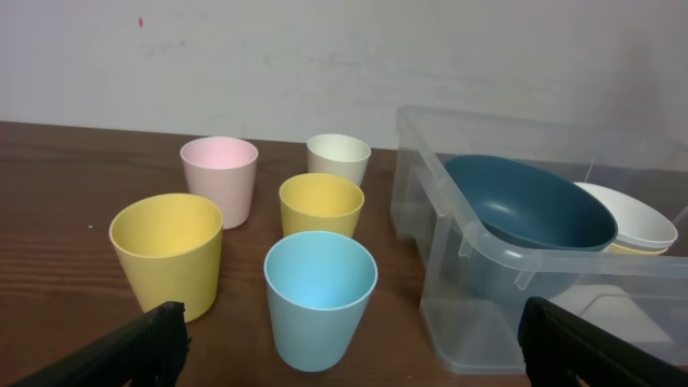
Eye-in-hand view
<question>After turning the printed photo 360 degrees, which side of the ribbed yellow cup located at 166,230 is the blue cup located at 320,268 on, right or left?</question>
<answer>Right.</answer>
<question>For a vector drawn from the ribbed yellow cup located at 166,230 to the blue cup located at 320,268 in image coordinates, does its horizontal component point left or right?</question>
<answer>Right.</answer>
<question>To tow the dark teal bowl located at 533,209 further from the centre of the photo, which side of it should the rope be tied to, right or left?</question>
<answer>Right.</answer>
